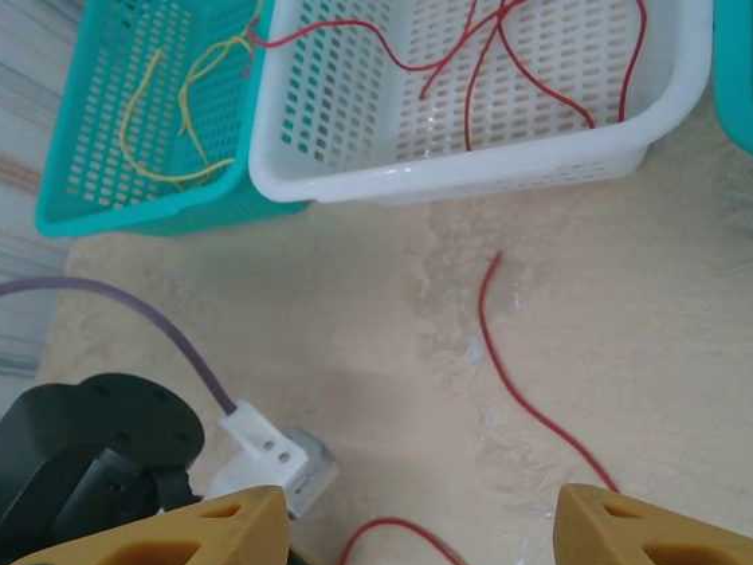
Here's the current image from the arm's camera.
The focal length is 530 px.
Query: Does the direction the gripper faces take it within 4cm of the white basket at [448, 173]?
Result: yep
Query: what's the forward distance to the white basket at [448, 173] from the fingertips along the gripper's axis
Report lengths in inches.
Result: 8.0
